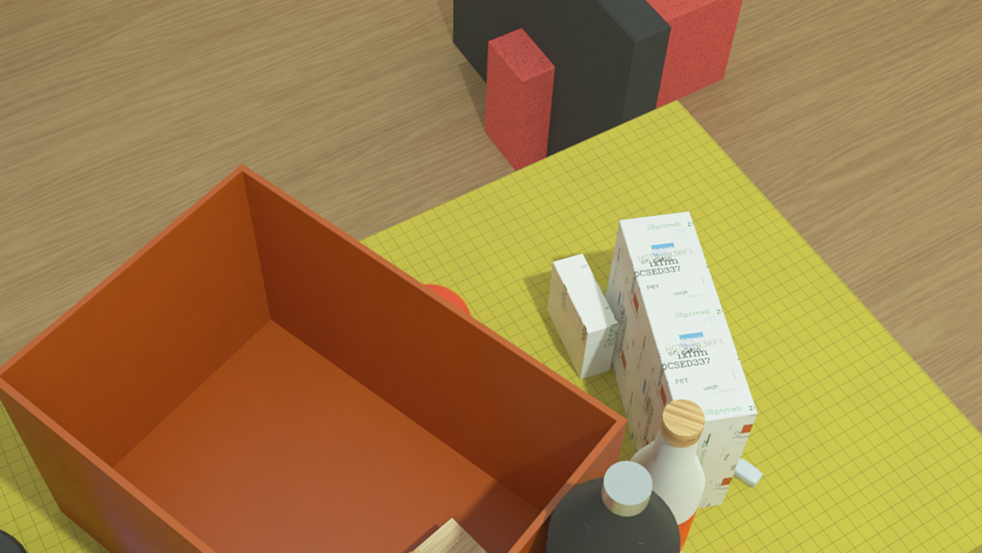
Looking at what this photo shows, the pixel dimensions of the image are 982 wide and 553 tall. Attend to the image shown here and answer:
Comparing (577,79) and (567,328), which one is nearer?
(567,328)

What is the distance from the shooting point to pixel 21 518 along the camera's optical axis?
3.657ft

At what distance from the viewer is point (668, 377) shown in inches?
40.43

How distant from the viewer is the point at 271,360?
1.210 m

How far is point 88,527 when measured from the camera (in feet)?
3.558

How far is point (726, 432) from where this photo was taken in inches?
40.50

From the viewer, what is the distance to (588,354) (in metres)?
1.179

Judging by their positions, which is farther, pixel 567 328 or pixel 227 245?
pixel 567 328

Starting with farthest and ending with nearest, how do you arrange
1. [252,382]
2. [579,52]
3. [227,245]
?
[579,52], [252,382], [227,245]

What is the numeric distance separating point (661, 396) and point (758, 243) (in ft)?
1.040

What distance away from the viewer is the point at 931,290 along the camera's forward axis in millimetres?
2423

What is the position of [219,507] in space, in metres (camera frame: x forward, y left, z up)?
(1.123, 0.233, -0.198)

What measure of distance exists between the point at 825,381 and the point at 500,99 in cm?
136.2

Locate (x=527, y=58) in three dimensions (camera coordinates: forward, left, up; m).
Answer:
(2.385, -0.067, 0.397)

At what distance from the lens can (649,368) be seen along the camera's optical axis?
1077 mm

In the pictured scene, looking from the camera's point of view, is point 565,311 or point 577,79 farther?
point 577,79

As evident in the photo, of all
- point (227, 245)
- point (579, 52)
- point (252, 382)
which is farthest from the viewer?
point (579, 52)

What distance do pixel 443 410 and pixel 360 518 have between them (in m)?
0.117

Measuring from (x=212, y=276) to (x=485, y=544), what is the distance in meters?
0.324

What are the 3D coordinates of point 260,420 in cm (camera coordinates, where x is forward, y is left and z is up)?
(117.4, 20.7, -12.9)

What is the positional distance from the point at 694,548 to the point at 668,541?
280 millimetres

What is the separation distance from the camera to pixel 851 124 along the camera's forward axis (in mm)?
2660

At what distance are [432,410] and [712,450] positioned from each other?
0.802 feet
